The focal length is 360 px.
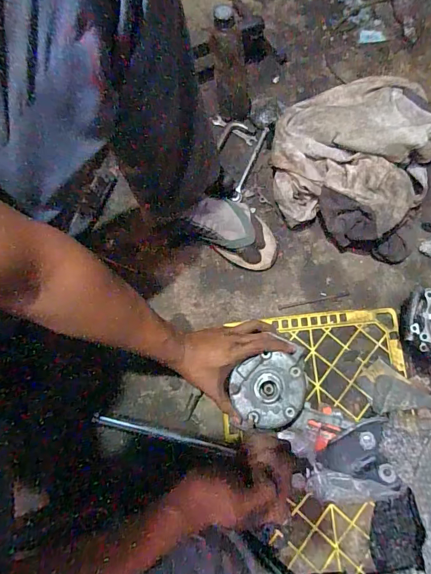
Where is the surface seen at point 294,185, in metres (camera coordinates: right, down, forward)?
(0.153, -0.190, 0.640)

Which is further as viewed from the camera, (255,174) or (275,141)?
(255,174)

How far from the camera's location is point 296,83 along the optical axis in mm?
759

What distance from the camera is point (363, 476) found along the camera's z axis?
57.7cm

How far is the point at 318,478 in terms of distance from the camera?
0.594 m

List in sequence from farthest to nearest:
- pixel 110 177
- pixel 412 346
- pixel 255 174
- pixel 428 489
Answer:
pixel 255 174 → pixel 412 346 → pixel 428 489 → pixel 110 177

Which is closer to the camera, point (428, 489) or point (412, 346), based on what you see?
point (428, 489)

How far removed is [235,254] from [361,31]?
0.605 metres

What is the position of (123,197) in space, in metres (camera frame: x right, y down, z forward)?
(-0.125, -0.135, 0.541)

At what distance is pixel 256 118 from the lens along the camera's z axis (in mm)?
749

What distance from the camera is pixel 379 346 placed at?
2.074ft

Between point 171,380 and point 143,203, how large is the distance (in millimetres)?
316

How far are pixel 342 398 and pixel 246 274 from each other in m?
0.281

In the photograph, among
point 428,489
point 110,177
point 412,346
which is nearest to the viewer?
point 110,177

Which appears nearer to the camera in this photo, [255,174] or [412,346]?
[412,346]

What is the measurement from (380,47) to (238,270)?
0.614m

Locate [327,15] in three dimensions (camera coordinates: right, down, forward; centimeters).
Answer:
(27.2, -64.8, 77.7)

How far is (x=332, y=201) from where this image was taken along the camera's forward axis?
61.6 cm

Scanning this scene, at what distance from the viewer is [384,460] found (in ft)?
1.901

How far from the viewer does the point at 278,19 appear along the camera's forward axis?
0.788 metres

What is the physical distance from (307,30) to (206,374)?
79.8 cm

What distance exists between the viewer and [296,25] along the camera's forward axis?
2.568ft

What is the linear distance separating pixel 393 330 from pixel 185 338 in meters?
0.376
